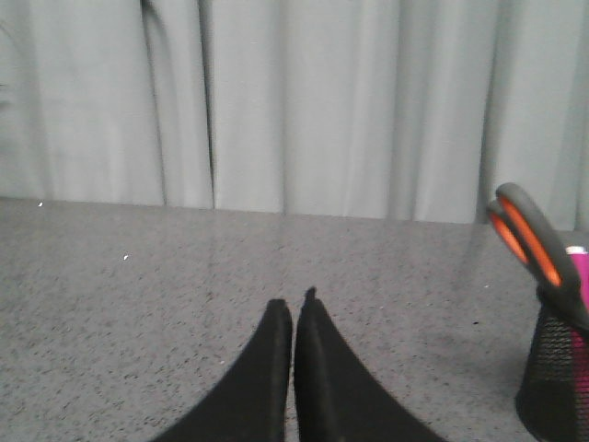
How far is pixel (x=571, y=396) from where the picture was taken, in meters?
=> Approx. 0.287 metres.
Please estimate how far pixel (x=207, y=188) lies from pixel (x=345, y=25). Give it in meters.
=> Approx. 0.298 metres.
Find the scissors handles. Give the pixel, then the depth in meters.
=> (x=533, y=243), 0.263 metres
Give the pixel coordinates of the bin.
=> (x=554, y=388)
